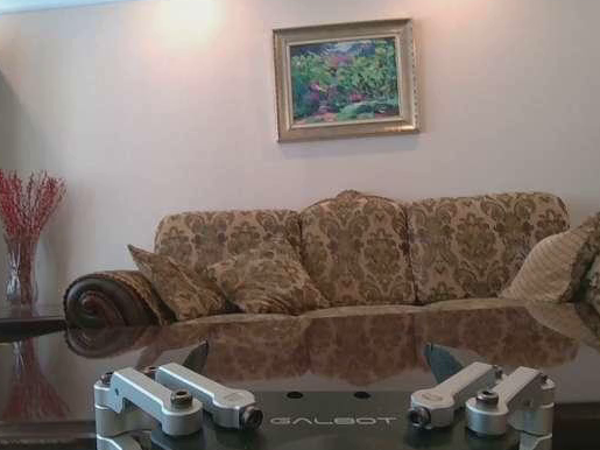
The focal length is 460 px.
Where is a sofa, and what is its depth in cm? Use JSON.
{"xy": [359, 255], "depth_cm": 209.2}
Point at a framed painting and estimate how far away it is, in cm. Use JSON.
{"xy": [344, 77], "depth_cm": 242.4}
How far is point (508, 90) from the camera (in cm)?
236.6
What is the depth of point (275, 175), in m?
2.44
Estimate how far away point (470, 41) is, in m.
2.39
